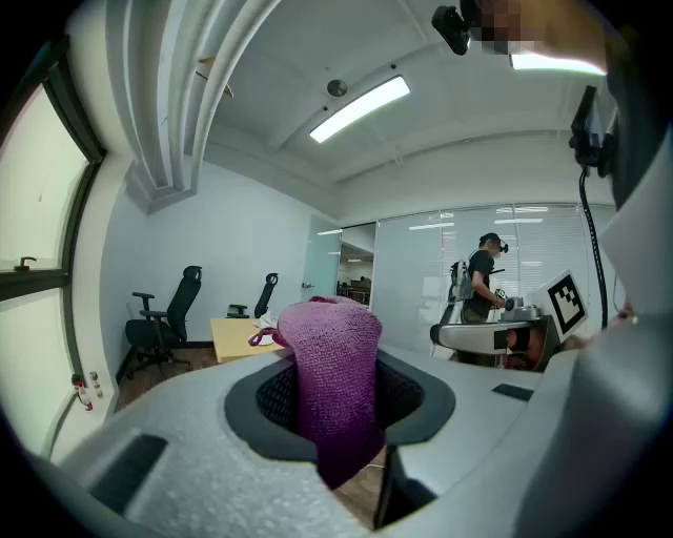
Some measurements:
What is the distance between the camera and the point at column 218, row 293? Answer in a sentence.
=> From where the picture was taken, the point at column 218, row 293 is about 183cm away.
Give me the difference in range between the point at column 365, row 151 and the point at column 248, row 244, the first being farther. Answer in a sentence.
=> Relative to the camera, the point at column 365, row 151 is deeper than the point at column 248, row 244 by 43cm.
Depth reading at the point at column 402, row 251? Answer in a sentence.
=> The range from the camera to the point at column 402, row 251 is 253cm.
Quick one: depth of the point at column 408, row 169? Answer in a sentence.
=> The point at column 408, row 169 is at a depth of 254cm.
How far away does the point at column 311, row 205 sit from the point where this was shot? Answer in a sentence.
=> Looking through the camera, the point at column 311, row 205 is about 298cm away.
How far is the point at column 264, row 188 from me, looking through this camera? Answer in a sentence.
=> The z-distance from the camera to the point at column 264, row 188 is 229cm.
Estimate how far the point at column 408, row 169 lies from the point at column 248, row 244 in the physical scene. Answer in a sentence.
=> As the crow flies, the point at column 248, row 244 to the point at column 408, row 169 is 303cm.
